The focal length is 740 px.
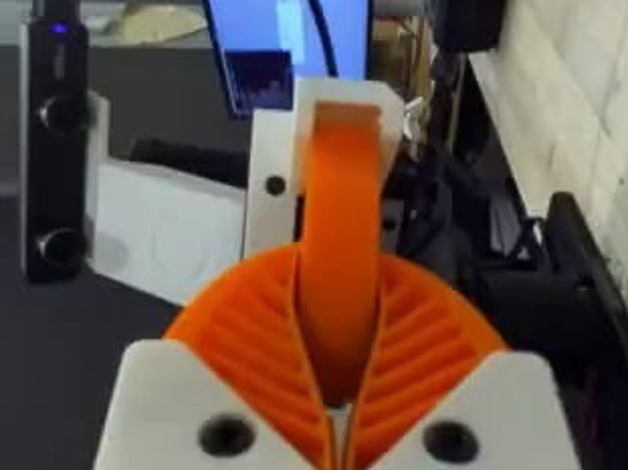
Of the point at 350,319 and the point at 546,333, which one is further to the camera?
the point at 546,333

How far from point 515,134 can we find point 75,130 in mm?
412

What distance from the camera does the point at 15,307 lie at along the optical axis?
3.174 m

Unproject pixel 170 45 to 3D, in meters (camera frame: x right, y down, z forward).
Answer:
(-0.672, -0.892, 3.476)

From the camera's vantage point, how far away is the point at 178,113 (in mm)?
3540

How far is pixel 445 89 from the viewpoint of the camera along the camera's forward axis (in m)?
1.658

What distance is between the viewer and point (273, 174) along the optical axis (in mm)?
292

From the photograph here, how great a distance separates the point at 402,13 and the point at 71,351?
1.992 metres

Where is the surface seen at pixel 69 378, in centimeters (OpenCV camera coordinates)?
(-96.8, 56.9, 292.8)

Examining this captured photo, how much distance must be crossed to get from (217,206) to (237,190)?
0.020m

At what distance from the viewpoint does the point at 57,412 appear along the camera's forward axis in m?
2.818

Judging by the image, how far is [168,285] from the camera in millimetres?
335

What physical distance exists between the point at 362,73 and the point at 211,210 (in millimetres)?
1646

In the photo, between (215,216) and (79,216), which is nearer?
(215,216)

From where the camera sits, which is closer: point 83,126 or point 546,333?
point 83,126

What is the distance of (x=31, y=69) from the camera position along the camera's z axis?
337 mm

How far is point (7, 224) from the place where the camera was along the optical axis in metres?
3.546
